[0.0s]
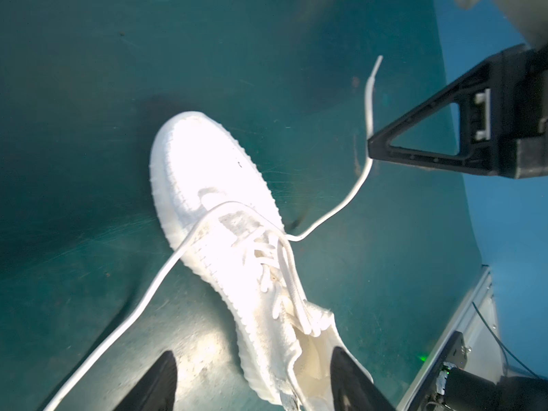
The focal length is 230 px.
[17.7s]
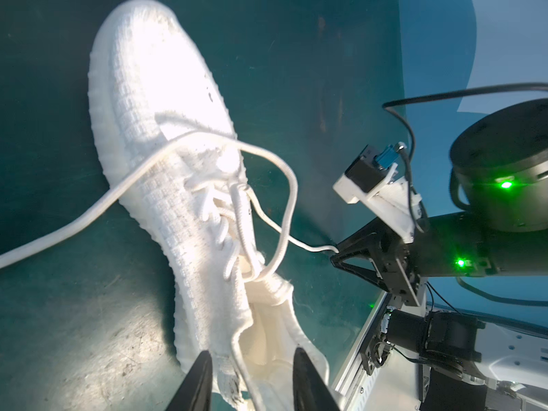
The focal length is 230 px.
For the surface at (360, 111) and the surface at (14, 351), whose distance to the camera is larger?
surface at (360, 111)
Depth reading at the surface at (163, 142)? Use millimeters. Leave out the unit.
120
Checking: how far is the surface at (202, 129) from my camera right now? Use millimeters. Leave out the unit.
144
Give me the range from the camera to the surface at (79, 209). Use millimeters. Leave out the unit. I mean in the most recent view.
121
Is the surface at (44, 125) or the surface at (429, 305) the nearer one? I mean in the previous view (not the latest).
surface at (44, 125)
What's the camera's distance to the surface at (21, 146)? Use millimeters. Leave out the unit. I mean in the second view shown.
105
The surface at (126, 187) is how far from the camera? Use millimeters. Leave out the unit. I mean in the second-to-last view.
155
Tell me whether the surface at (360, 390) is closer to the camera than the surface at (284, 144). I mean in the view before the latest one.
yes
